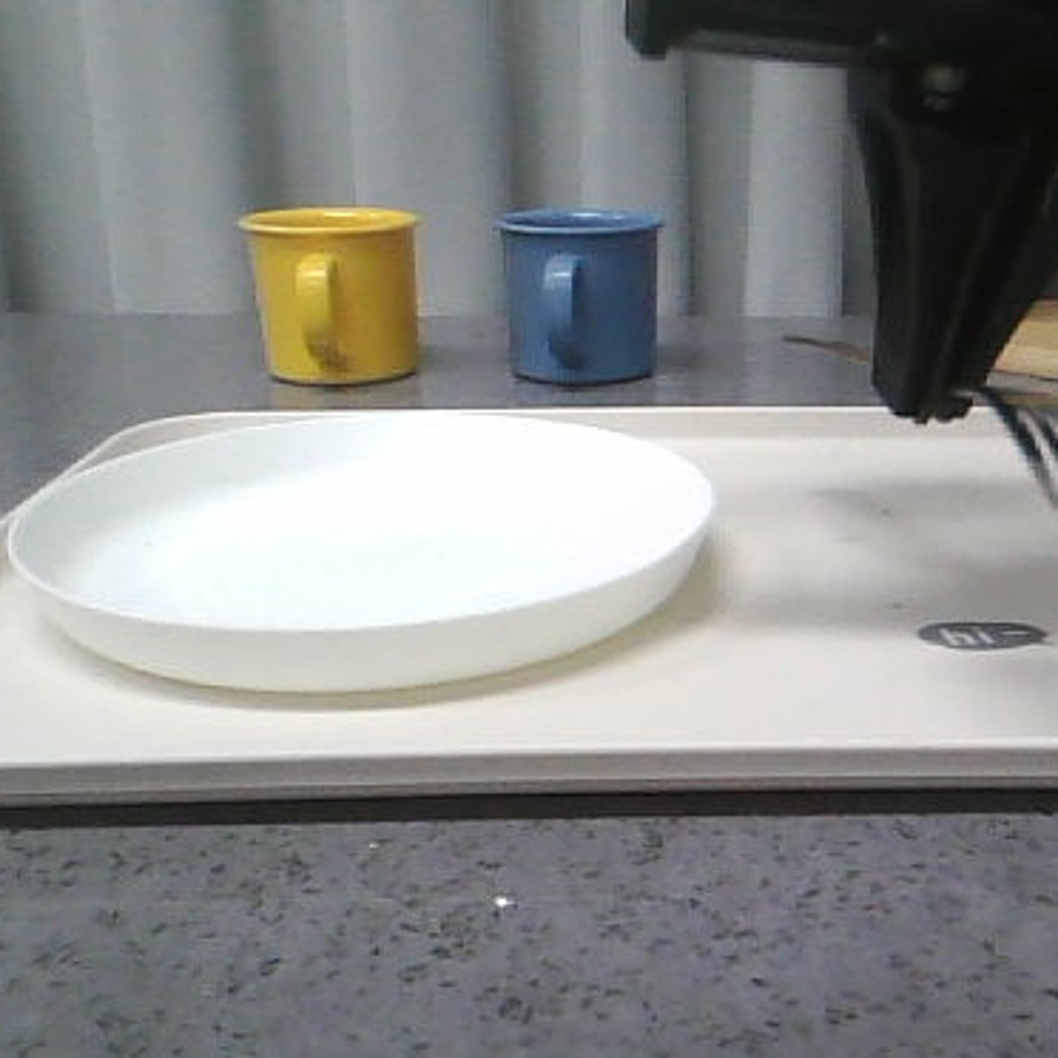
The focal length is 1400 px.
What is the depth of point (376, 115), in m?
0.73
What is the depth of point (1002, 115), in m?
0.28
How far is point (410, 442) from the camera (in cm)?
46.1
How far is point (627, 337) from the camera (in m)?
0.61
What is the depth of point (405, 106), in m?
0.73
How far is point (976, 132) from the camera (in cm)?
28.2
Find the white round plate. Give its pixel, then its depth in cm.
(137, 550), 40.5 cm
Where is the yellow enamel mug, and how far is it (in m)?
(334, 282), 0.586 m
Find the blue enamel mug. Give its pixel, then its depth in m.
(578, 277), 0.587 m
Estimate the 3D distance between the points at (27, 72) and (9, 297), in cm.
12.9
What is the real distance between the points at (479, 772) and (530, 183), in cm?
63.4
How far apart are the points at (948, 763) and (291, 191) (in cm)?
69.0
